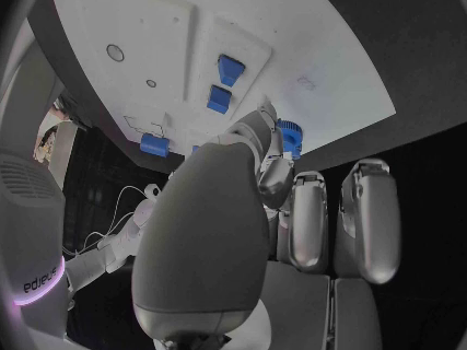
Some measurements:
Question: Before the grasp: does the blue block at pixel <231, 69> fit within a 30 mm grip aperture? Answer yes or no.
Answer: Yes

